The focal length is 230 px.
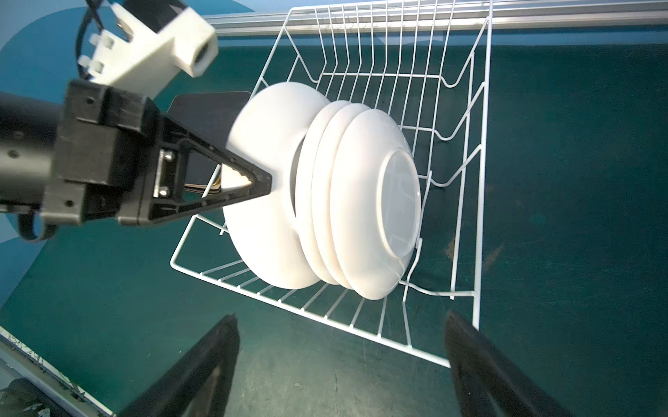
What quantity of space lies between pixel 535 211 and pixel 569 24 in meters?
0.279

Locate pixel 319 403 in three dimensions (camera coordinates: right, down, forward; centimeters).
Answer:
(-2.1, 25.1, 29.2)

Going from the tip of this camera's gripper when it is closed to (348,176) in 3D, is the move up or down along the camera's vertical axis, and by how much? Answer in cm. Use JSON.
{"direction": "up", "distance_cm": 6.2}

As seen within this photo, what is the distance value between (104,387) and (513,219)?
0.653 meters

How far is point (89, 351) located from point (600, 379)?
706 millimetres

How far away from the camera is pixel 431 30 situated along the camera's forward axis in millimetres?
408

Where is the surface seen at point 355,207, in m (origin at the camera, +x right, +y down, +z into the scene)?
(0.017, 0.015, 0.207)

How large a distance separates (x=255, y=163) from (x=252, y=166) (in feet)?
0.052

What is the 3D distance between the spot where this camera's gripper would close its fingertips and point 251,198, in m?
0.115

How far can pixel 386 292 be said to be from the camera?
25.5cm

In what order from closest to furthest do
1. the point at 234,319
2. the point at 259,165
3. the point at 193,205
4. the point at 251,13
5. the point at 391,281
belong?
the point at 234,319 → the point at 193,205 → the point at 259,165 → the point at 391,281 → the point at 251,13

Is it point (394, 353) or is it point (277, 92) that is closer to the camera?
point (277, 92)

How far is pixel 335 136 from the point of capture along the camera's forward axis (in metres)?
0.209

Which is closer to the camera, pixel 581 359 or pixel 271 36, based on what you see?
pixel 581 359

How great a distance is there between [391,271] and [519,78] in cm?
39.8

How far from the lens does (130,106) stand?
131 mm

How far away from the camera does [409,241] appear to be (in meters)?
0.272

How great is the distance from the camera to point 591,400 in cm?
24.4

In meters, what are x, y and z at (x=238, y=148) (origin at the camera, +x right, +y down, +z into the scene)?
(-0.082, -0.033, 0.196)

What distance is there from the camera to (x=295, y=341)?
32.3 centimetres

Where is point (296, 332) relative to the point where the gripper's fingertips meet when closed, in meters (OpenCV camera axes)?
(-0.054, 0.136, 0.233)

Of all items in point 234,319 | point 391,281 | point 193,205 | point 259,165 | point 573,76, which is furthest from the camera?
point 573,76

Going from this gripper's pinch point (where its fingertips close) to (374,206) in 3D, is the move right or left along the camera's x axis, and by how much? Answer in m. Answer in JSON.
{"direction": "right", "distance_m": 0.037}

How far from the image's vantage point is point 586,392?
247mm

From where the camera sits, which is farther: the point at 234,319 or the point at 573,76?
the point at 573,76

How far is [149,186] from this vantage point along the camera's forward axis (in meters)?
0.143

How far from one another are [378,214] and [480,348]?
152 millimetres
